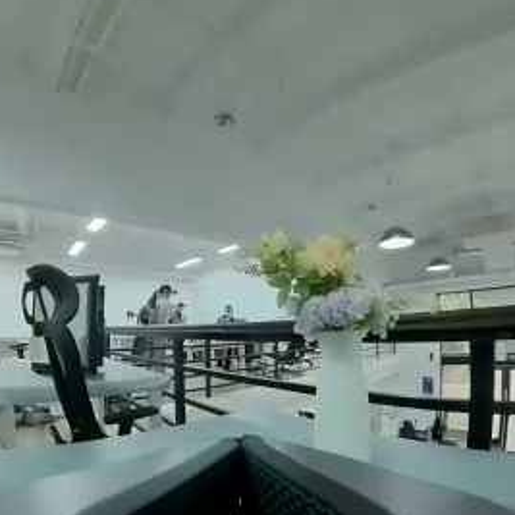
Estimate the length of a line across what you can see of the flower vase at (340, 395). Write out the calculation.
True span ≈ 7.9 cm
Endpoints: (317, 395), (367, 395)
Span in pixels = 367 − 317 = 50 px
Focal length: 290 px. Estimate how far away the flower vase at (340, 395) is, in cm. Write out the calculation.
Depth = focal length × true span ÷ span in pixels = 290 × 7.9 ÷ 50 = 45.8 cm
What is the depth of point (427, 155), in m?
3.66
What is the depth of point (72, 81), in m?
2.26
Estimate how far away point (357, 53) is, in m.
2.31
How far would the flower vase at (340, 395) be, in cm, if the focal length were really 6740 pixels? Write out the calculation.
Depth = focal length × true span ÷ span in pixels = 6740 × 7.9 ÷ 50 = 1064.9 cm
